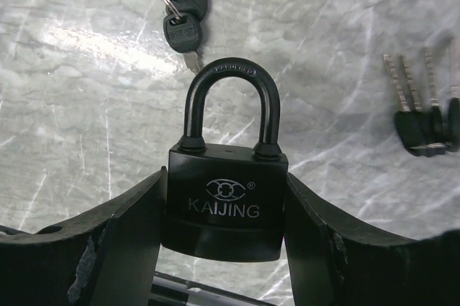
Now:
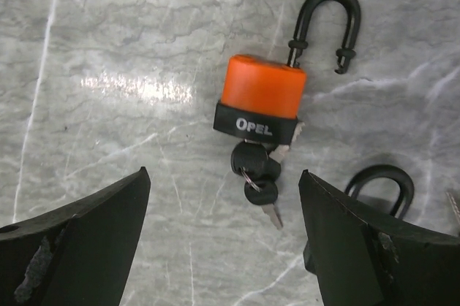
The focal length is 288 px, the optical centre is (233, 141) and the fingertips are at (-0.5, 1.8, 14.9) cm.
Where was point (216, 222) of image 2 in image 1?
[135, 81]
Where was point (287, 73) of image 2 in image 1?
out of view
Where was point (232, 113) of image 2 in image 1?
out of view
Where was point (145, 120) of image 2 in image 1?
out of view
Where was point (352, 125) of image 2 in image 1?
out of view
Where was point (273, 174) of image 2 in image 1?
[199, 11]
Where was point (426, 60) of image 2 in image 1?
out of view
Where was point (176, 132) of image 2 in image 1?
out of view
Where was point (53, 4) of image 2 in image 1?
out of view
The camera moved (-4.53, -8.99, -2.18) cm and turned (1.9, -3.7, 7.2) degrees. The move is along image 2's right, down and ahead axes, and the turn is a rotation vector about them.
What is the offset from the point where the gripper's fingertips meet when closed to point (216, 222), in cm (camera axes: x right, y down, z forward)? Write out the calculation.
In image 1: (135, 81)
Lens distortion: small
Without the rotation = (135, 81) rotated by (-1.9, 3.7, -7.2) degrees = (150, 103)
Shift in y = 103 - 222 = -119 px
Pixels from centre = 103 - 141 = -38 px
Depth = (focal length * move down - pixels from centre * move ahead) / shift = (288 * (-8.99) - (-38) * (-2.18)) / (-119) = (-2589.12 - 82.84) / (-119) = -2671.96 / (-119) = 22.5 cm
Right of the camera = (x - centre x) * depth / focal length = (216 - 233) * 22.5 / 288 = -1.3 cm
Down from the camera = (y - centre y) * depth / focal length = (222 - 141) * 22.5 / 288 = 6.3 cm
Offset = (right, down, depth) - fingertips = (-1.3, 6.3, 22.5) - (-0.5, 1.8, 14.9) = (-0.8, 4.5, 7.6) cm
Is that point where the fingertips would close? no
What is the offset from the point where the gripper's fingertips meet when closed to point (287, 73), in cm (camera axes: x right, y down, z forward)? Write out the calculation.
In image 1: out of view, so can't triangulate
Depth by eye: about 14.6 cm
Right of the camera = (x - centre x) * depth / focal length = (287 - 233) * 14.6 / 288 = 2.7 cm
Down from the camera = (y - centre y) * depth / focal length = (73 - 141) * 14.6 / 288 = -3.4 cm
Offset = (right, down, depth) - fingertips = (2.7, -3.4, 14.6) - (-0.5, 1.8, 14.9) = (3.2, -5.2, -0.3) cm
Is that point where the fingertips would close? no
